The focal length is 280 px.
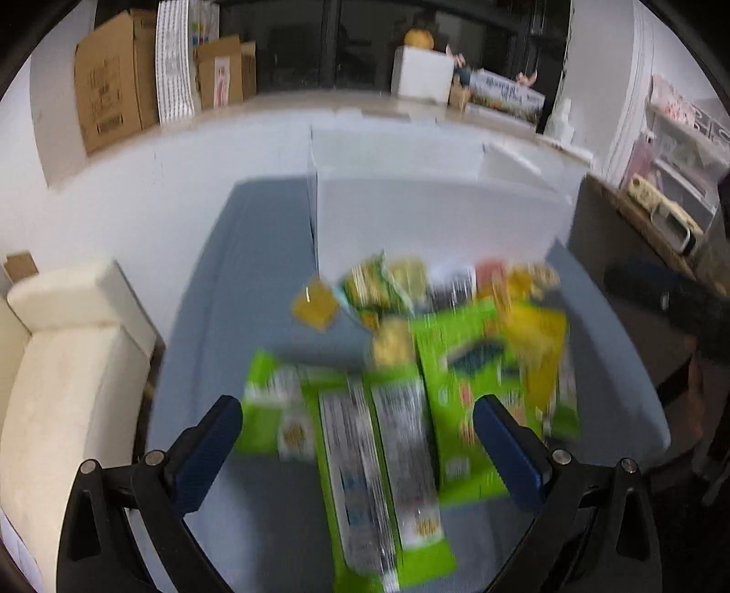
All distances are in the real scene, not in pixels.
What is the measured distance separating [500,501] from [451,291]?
0.649ft

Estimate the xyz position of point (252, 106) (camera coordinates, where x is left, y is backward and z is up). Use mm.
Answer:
(235, -453, 458)

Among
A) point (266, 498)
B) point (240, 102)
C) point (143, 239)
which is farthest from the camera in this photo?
point (240, 102)

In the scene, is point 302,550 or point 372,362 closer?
point 302,550

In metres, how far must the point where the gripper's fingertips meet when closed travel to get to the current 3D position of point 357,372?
0.086

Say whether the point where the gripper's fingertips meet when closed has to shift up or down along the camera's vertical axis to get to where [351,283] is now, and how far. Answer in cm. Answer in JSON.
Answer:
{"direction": "up", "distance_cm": 6.4}

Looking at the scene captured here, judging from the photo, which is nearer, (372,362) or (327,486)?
(327,486)

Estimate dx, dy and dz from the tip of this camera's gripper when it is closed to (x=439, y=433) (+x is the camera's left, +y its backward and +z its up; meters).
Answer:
(-0.050, -0.029, -0.038)

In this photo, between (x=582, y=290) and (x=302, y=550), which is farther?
(x=582, y=290)

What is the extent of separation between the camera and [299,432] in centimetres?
17.3

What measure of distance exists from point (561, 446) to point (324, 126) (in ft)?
1.789

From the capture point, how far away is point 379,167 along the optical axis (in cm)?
37.6

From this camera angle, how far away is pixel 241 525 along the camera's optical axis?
0.436 feet

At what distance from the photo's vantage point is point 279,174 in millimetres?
460

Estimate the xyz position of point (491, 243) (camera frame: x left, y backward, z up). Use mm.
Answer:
(-138, -266, 76)

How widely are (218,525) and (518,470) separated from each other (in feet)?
0.592

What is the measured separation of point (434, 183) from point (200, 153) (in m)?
0.437

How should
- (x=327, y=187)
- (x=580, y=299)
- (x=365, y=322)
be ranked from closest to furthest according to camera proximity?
(x=327, y=187) < (x=365, y=322) < (x=580, y=299)

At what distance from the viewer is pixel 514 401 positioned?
0.162 meters

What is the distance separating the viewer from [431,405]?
0.566 ft

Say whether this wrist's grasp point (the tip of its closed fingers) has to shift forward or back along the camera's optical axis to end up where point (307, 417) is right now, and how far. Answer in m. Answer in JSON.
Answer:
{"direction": "forward", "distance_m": 0.047}

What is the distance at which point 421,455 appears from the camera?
6.14 inches

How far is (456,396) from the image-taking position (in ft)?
0.566

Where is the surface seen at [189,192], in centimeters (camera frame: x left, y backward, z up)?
(33.5, -43.9, 24.3)

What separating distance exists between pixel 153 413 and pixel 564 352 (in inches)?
15.01

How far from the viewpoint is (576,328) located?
10.42 inches

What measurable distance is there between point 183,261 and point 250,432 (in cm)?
55.0
